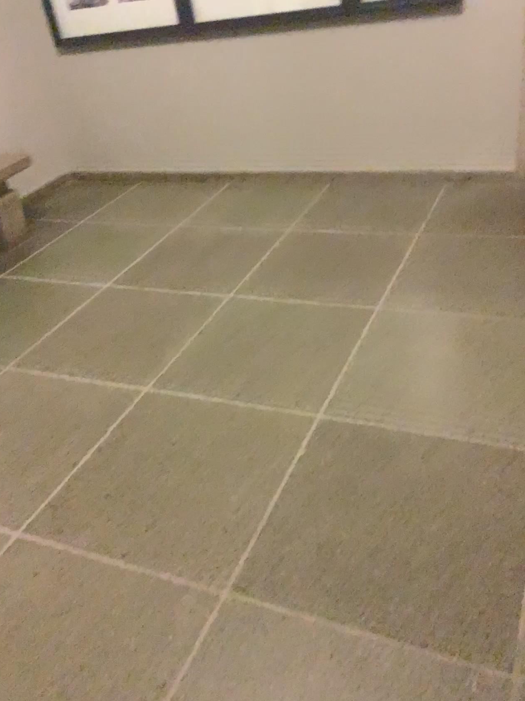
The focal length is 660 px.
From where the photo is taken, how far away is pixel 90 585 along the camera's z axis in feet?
5.64

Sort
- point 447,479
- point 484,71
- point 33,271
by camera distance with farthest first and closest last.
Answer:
point 33,271 > point 484,71 > point 447,479

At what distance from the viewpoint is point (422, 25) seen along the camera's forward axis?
10.6 ft

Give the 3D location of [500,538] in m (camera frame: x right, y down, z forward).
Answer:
(0.59, 0.47, 1.64)

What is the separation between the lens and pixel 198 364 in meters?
2.50

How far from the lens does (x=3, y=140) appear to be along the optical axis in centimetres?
421

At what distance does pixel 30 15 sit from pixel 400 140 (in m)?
2.49

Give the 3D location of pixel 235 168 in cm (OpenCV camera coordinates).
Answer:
(-17, -114, 411)

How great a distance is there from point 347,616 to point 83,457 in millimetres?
1032

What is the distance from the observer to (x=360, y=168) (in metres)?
3.79

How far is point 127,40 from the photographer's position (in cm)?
394

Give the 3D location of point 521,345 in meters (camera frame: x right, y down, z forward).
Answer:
(0.90, -0.02, 2.27)

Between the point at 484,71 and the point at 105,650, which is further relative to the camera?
the point at 484,71

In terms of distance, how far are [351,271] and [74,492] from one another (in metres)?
1.55

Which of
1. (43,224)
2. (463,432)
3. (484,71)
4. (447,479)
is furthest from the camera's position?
(43,224)

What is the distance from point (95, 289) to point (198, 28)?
169 centimetres

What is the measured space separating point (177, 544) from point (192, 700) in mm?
434

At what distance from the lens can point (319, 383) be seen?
230 cm

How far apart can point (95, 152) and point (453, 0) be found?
8.05 ft

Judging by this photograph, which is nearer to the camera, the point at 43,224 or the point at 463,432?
the point at 463,432

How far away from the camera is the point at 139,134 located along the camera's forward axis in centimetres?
425

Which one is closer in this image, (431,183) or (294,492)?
(294,492)

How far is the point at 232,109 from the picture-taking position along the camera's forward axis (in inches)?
154
